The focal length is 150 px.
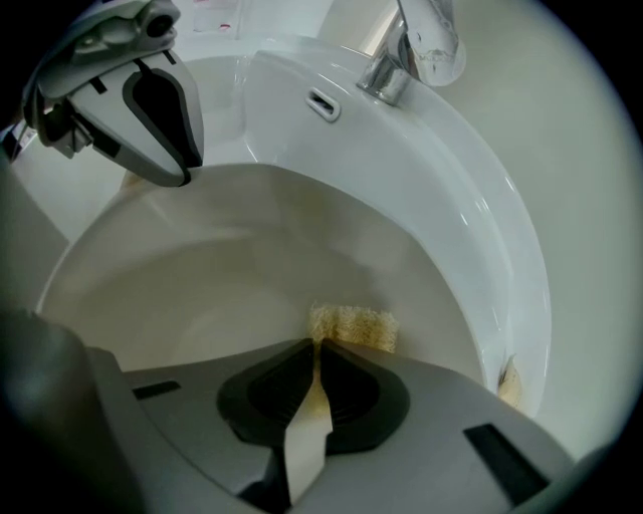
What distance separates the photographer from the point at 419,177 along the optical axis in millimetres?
78

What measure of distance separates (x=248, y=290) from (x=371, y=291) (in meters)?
0.11

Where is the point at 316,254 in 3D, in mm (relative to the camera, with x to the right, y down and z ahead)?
(-2, -6, 132)

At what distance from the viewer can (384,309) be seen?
0.383 ft

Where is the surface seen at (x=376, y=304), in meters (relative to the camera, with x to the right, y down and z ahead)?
(0.043, 0.033, 0.110)

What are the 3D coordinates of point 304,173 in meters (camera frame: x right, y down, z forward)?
(-0.015, -0.091, 0.144)

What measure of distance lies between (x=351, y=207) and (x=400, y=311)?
0.272ft

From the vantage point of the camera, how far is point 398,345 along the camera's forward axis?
0.11 m

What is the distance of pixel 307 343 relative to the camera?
0.333ft

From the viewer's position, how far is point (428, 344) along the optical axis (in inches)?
3.05

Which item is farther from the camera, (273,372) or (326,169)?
(326,169)

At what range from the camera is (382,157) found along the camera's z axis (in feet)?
0.29

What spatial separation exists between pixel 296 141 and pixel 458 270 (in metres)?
0.19

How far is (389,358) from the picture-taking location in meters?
0.07

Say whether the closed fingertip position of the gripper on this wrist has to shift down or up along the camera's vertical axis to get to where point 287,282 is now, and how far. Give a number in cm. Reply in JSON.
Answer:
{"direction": "up", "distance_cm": 3.3}

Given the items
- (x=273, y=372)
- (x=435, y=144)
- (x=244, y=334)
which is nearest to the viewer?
(x=273, y=372)

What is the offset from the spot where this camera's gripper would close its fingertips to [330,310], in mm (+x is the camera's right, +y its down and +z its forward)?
(15, -12, 15)

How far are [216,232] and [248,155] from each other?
15.5 centimetres

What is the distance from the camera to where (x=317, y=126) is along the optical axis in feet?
0.38

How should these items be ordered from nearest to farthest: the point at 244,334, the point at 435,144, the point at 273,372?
the point at 273,372 → the point at 435,144 → the point at 244,334

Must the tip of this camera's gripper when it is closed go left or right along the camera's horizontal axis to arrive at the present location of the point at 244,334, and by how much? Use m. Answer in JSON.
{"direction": "left", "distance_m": 0.060}

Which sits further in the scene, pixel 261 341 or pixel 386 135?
pixel 261 341

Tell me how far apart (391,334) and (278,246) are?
12.4 centimetres

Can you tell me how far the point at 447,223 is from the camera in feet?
0.24

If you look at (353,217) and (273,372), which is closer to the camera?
(273,372)

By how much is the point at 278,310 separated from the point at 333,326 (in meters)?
0.05

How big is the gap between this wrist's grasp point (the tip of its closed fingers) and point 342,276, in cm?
5.1
